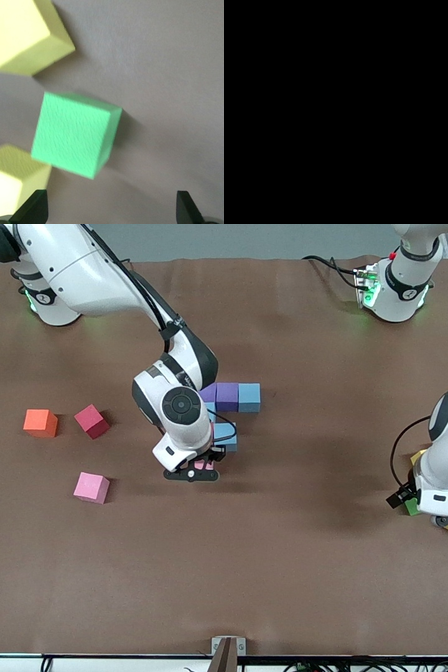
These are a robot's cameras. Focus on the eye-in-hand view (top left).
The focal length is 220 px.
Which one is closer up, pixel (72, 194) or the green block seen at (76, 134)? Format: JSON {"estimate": "green block seen at (76, 134)"}
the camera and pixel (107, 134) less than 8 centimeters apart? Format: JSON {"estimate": false}
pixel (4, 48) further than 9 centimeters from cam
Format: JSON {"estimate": true}
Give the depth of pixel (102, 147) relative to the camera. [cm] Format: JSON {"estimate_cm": 19.6}
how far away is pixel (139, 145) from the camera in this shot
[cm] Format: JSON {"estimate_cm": 24.0}
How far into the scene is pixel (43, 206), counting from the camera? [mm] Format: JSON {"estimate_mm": 144}
